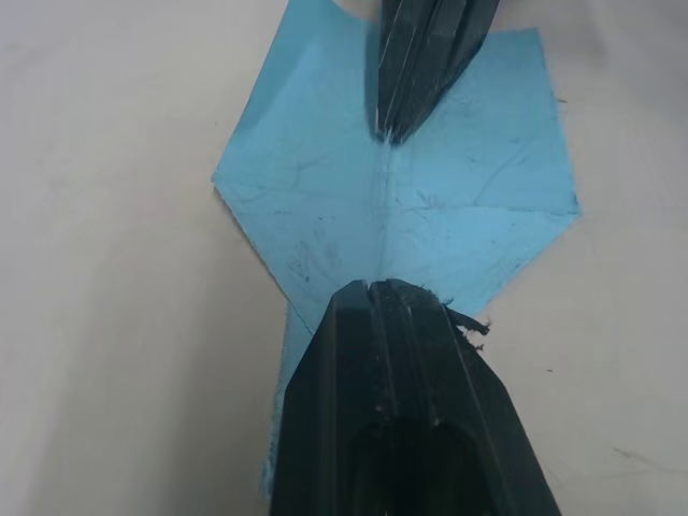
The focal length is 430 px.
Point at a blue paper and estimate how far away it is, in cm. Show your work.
Position in the image: (445, 212)
Endpoints: (240, 223), (562, 140)
Size in the image = √((562 − 240)² + (223 − 140)²) = 333 px
Real size ≈ 9.0 cm
Distance = focal length × real size ÷ size in the image = 430 × 9.0 ÷ 333 = 11.6 cm
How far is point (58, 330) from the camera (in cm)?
10.0
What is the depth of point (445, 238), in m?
0.106
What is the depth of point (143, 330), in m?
0.098
